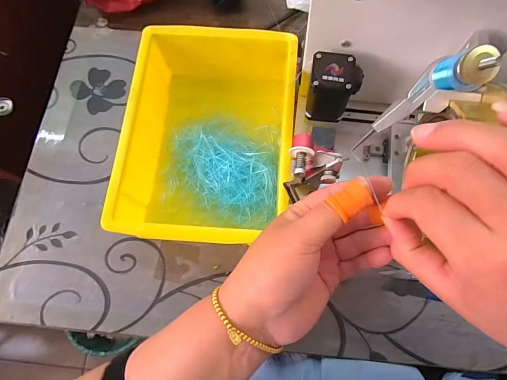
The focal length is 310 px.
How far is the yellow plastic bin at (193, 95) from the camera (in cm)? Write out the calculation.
Opposite edges: (198, 26), (198, 242)
Real span ≈ 25.3 cm
Apparent span = 242 - 26 = 216 px
Depth = focal length × real span / apparent span = 310 × 25.3 / 216 = 36.3 cm
